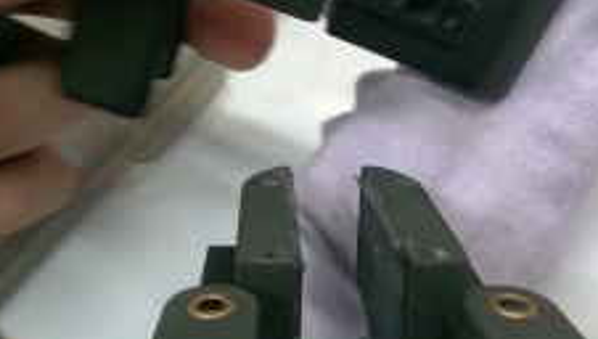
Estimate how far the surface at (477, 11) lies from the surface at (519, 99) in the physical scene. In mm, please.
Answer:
Measured point to point, the surface at (519, 99) and the surface at (477, 11) are 25 mm apart.
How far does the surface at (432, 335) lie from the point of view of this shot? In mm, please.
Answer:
The surface at (432, 335) lies at roughly 77 mm from the camera.
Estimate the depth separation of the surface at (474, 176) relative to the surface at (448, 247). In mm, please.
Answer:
In this image, the surface at (474, 176) is behind the surface at (448, 247) by roughly 37 mm.
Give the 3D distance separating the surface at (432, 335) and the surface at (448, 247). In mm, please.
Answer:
In the real scene, the surface at (432, 335) and the surface at (448, 247) are separated by 12 mm, point to point.
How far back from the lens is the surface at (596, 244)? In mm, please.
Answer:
From the viewpoint of this photo, the surface at (596, 244) is 130 mm away.
